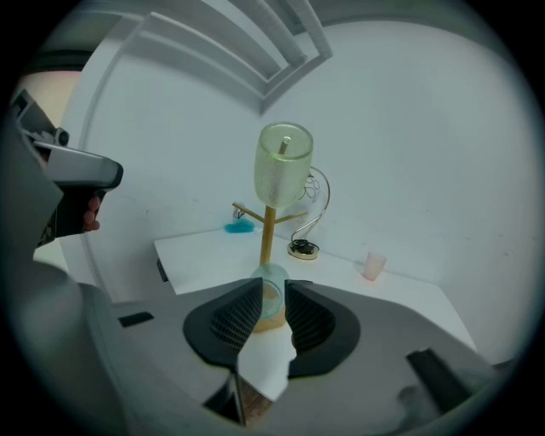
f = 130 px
Roughly how far is the spot at pixel (x=235, y=140) from the spot at pixel (x=283, y=149) in the actual scene?
A: 30 inches
B: 16 inches
Answer: A
Say the depth of the spot at pixel (x=283, y=149).
A: 14 inches
B: 4 inches
C: 2 inches
D: 8 inches
Answer: B
Along the viewing direction, how far away is the spot at pixel (x=204, y=202)?
A: 26 inches
B: 13 inches
C: 9 inches
D: 18 inches
Answer: A
Determine the distance from the spot at pixel (x=204, y=202) to the spot at pixel (x=320, y=137).
A: 14 inches
B: 56 inches
C: 28 inches
Answer: C
